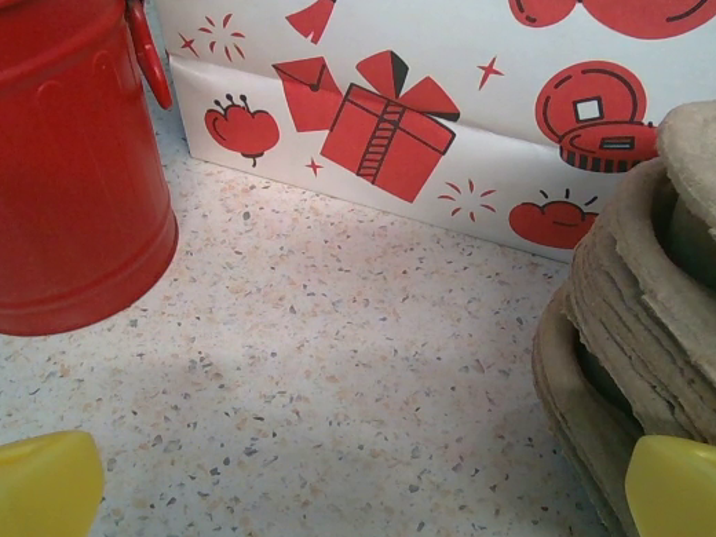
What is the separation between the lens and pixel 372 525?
159 millimetres

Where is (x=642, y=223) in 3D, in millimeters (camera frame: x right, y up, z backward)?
(59, 9, -110)

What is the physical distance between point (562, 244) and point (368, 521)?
0.138 m

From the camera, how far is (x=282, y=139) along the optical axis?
9.42 inches

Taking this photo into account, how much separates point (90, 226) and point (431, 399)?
129mm

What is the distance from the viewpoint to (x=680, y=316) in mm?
96

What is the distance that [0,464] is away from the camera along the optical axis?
7.7 cm

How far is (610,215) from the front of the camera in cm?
11.9

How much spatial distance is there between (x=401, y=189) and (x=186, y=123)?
0.107m

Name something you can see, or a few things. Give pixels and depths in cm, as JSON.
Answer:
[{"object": "red-and-white gift bag", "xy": [466, 59], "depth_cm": 18.4}]

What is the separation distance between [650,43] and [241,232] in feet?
0.549

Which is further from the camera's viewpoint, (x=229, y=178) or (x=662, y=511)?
(x=229, y=178)

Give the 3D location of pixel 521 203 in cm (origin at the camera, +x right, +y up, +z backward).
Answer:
(6.7, 2.7, -22.1)

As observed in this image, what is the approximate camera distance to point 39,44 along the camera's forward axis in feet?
0.436

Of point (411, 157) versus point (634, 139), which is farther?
point (411, 157)

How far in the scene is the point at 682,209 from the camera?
10.6 centimetres

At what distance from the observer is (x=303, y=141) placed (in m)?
0.236

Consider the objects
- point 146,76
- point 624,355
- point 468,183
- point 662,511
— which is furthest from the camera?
point 468,183
